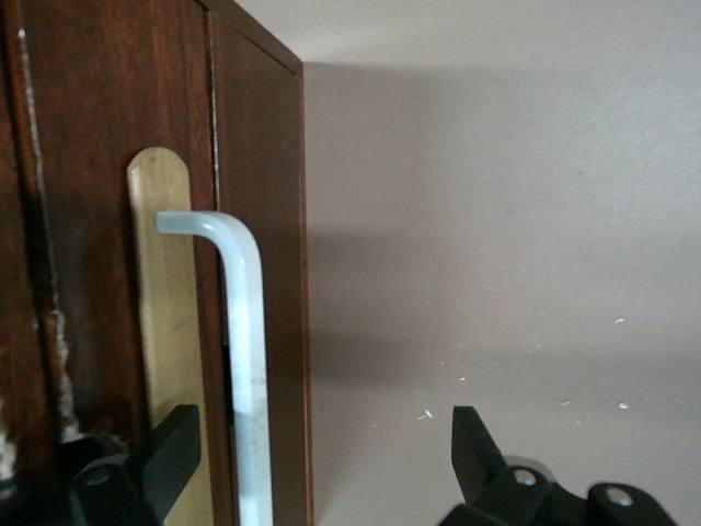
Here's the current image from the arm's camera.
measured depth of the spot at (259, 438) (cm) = 14.8
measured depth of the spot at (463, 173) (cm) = 25.8
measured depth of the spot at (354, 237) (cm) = 28.2
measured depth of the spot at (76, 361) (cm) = 11.4
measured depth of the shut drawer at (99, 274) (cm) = 12.1
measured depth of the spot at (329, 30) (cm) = 26.4
